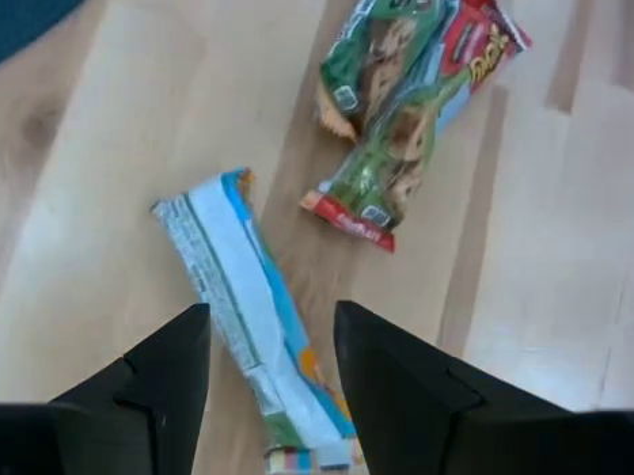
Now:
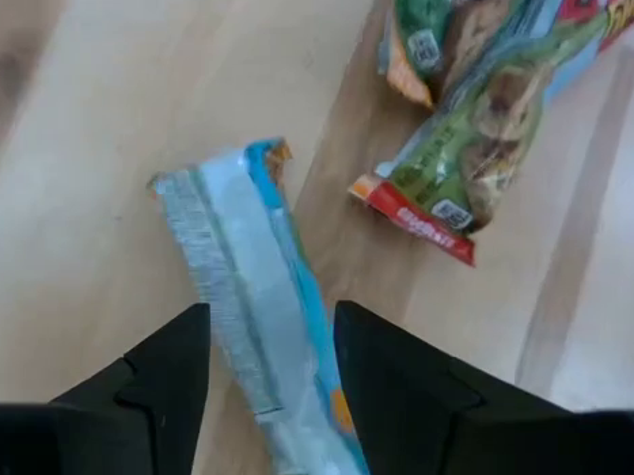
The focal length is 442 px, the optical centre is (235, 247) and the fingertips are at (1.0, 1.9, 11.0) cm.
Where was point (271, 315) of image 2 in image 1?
[249, 298]
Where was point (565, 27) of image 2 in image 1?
[445, 77]
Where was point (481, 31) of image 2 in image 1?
[385, 83]
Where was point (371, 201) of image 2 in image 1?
[316, 210]
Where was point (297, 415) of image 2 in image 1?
[273, 367]
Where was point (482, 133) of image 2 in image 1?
[391, 156]
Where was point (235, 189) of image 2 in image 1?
[216, 207]
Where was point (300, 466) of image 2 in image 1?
[279, 406]
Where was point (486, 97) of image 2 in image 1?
[391, 130]
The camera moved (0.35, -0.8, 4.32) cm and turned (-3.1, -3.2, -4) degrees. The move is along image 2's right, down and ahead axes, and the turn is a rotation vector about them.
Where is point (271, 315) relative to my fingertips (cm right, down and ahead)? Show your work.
Match in image 1: (249, 298)
Lens distortion: small
Without the rotation = (249, 298) rotated by (3.1, 3.2, 4) degrees = (271, 276)
Shift in y = 276 - 315 = -39 px
Pixels from centre = 276 - 247 = 29 px
Depth = (focal length * move down - pixels from centre * move ahead) / shift = (442 * (-0.8) - 29 * 4.32) / (-39) = (-353.6 - 125.28) / (-39) = -478.88 / (-39) = 12.3 cm
Right of the camera = (x - centre x) * depth / focal length = (271 - 235) * 12.3 / 442 = 1.0 cm
Down from the camera = (y - centre y) * depth / focal length = (315 - 247) * 12.3 / 442 = 1.9 cm
From the fingertips = (right, down, depth) - fingertips = (1.0, 1.9, 12.3) - (1.0, 1.9, 11.0) = (0.0, 0.0, 1.3) cm
Between the fingers? maybe
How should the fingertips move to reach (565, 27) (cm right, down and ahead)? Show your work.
Match in image 1: (445, 77)
Lens distortion: small
Without the rotation = (445, 77) rotated by (3.1, 3.2, 4) degrees = (494, 60)
Shift in x = 494 - 565 = -71 px
Pixels from centre = 494 - 235 = 259 px
Depth = (focal length * move right - pixels from centre * move ahead) / shift = (442 * 0.35 - 259 * 4.32) / (-71) = (154.7 - 1118.88) / (-71) = -964.18 / (-71) = 13.6 cm
Right of the camera ~ 10.3 cm
Down from the camera ~ -6.9 cm
From the fingertips = (right, down, depth) - fingertips = (10.3, -6.9, 13.6) - (1.0, 1.9, 11.0) = (9.3, -8.8, 2.6) cm
Between the fingers? no
